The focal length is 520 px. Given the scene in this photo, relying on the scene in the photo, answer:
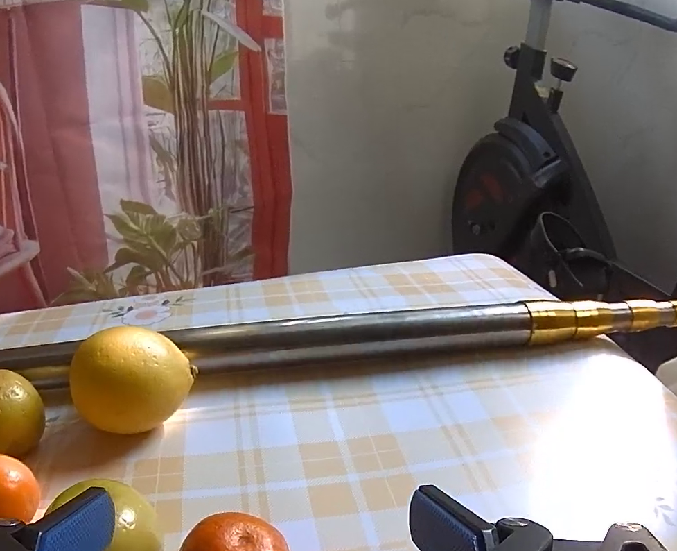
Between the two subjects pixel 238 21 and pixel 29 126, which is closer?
pixel 29 126

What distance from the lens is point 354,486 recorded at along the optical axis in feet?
0.718

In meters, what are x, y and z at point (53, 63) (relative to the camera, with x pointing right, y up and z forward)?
(-0.385, 0.322, 0.614)

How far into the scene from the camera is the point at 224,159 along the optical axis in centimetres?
88.1

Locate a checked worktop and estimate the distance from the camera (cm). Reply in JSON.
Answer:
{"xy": [425, 441], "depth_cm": 24.9}

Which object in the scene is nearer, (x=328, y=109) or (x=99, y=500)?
(x=99, y=500)

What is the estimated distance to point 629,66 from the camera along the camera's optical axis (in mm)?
1000

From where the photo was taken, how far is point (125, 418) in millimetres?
228

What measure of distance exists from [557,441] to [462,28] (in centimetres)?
132.8

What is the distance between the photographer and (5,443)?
0.681 ft

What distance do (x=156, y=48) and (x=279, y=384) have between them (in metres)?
0.659

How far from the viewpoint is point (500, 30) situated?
1.305m

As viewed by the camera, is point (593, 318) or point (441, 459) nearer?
point (441, 459)

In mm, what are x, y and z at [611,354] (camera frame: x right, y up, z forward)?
(200, -48, 336)

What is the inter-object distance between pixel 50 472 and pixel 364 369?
18.7 cm

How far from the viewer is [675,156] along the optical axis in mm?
912

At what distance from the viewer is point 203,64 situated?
2.621ft

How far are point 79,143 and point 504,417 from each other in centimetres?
69.0
